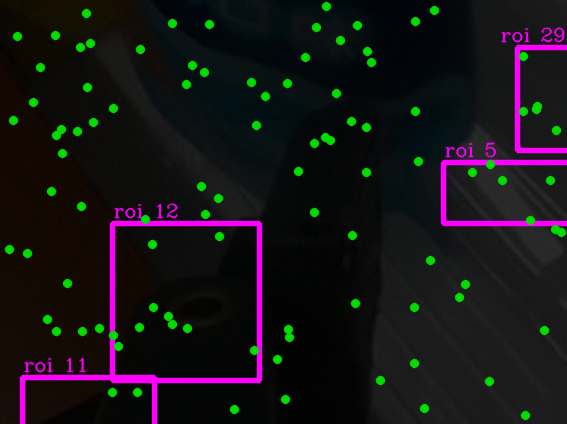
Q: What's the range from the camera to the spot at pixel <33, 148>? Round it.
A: 19 cm
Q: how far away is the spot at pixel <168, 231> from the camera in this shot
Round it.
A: 25 cm
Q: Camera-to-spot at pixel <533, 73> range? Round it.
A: 25 cm
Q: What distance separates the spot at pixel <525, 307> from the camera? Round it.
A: 23 cm
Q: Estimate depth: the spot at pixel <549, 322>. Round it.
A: 22 cm
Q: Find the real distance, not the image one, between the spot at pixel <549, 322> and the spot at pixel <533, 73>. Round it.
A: 8 cm
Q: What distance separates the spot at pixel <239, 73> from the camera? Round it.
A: 16 cm
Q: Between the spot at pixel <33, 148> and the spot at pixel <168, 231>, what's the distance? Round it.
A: 6 cm
